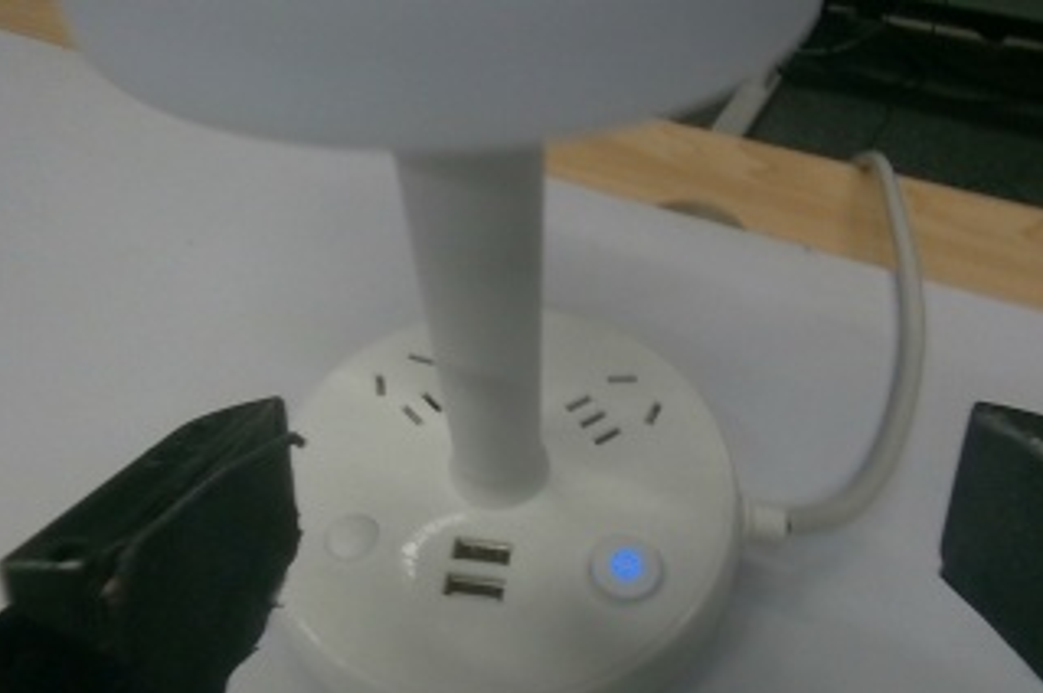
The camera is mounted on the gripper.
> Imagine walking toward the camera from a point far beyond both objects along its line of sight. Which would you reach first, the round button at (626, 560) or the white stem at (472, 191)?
The round button.
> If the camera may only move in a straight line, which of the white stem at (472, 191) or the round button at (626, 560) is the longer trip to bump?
The round button.
